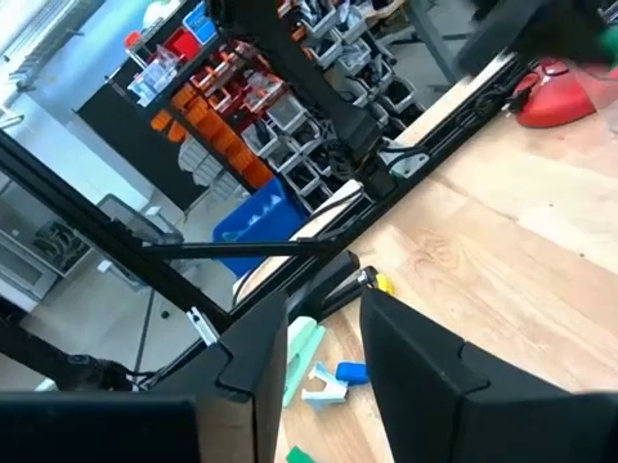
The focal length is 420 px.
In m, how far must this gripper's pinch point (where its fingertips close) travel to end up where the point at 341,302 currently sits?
0.498

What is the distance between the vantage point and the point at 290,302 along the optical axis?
2.097 ft

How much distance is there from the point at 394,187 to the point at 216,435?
68.4 centimetres

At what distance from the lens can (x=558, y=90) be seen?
575 millimetres

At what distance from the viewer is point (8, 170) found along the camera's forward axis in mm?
533

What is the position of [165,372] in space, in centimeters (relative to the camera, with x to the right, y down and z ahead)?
(-27.3, 26.8, 77.4)

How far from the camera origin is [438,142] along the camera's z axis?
71.0cm

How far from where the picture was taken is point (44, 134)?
4.736 meters

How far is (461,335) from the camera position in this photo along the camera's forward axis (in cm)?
44.9

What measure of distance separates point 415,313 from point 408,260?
507mm

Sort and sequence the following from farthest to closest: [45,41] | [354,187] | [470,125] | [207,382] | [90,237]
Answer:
1. [45,41]
2. [354,187]
3. [470,125]
4. [90,237]
5. [207,382]

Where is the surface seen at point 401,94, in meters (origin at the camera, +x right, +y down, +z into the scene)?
(0.502, -0.753, 2.333)

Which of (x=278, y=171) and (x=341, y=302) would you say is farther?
(x=278, y=171)

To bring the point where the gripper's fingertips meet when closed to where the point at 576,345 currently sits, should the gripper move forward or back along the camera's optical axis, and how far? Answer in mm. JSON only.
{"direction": "forward", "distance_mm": 258}

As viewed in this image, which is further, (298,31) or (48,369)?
(298,31)

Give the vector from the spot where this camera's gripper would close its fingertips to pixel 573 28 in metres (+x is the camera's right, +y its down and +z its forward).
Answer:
(0.189, -0.167, 0.207)

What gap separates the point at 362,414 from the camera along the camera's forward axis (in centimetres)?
45.9

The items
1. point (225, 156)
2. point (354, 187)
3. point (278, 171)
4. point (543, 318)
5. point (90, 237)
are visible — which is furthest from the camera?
point (225, 156)

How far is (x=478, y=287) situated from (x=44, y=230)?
229.24 inches

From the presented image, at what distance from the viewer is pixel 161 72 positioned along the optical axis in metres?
2.512

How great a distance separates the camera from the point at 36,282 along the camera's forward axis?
5178mm

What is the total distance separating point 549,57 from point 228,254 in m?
0.481

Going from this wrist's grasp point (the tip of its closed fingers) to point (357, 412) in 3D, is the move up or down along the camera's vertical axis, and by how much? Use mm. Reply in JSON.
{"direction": "down", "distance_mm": 181}

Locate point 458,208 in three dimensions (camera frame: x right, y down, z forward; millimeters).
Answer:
(206, -31, 589)

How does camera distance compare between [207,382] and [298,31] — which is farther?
[298,31]

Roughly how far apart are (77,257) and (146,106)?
11.838ft

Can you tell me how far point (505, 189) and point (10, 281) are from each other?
20.069 ft
